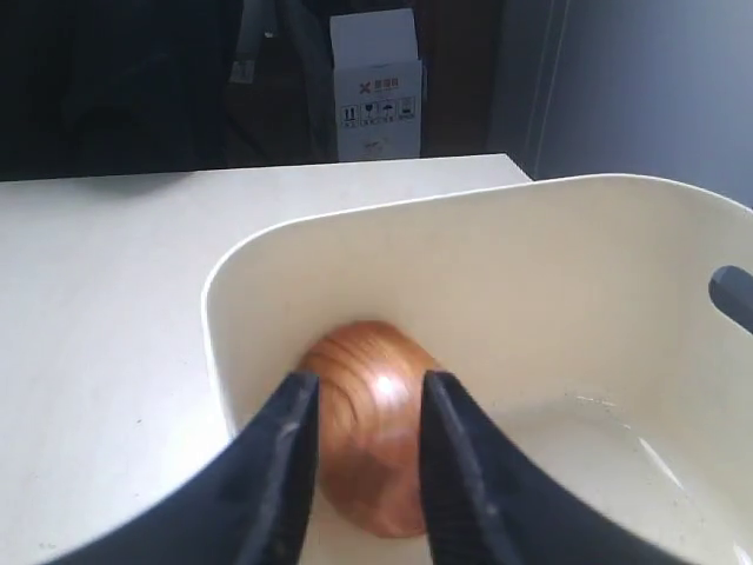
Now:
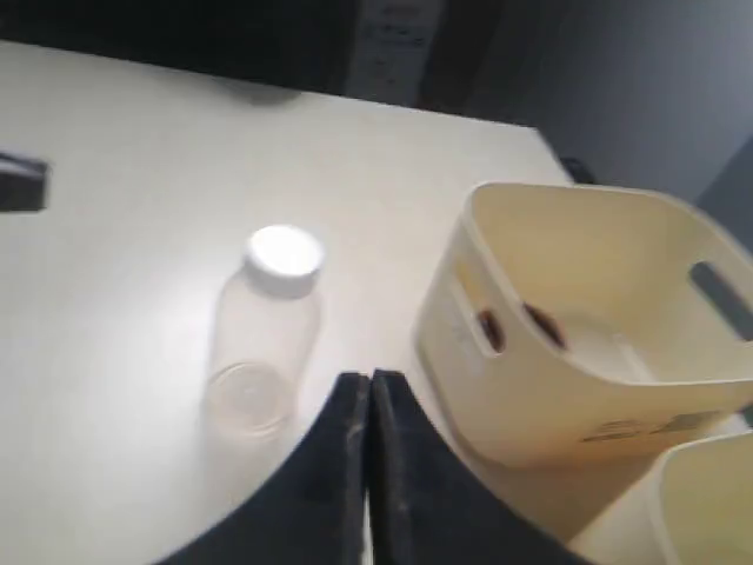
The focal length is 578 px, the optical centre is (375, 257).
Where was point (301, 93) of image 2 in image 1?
[188, 174]
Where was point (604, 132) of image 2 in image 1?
[630, 152]
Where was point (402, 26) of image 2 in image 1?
[384, 101]
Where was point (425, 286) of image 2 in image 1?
hidden
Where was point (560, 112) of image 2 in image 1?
[579, 146]
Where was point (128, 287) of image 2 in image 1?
out of view
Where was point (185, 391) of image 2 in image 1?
out of view
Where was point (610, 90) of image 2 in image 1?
[623, 104]
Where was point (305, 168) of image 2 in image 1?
[165, 256]
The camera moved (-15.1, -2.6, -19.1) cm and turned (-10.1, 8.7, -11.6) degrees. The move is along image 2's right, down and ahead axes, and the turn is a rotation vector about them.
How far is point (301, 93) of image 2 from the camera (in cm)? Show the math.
In image 1: (188, 174)
Lens distortion: small
Corrected for the turn = (188, 174) rotated by (10.1, -8.7, 11.6) degrees = (108, 7)
Shift in x = 108 - 301 = -193 px
Pixels from centre = 108 - 375 = -267 px
Depth = (focal length · move right - pixels from centre · move ahead) / shift = (578 · (-15.1) - (-267) · (-19.1)) / (-193) = (-8727.8 - 5099.7) / (-193) = -13827.5 / (-193) = 71.6 cm
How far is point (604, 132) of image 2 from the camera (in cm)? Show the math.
In image 1: (630, 152)
Lens distortion: small
Corrected for the turn = (630, 152) rotated by (10.1, -8.7, 11.6) degrees = (565, 97)
Shift in x = 565 - 604 = -39 px
Pixels from centre = 565 - 375 = 190 px
Depth = (focal length · move right - pixels from centre · move ahead) / shift = (578 · (-15.1) - 190 · (-19.1)) / (-39) = (-8727.8 - (-3629)) / (-39) = -5098.8 / (-39) = 130.7 cm
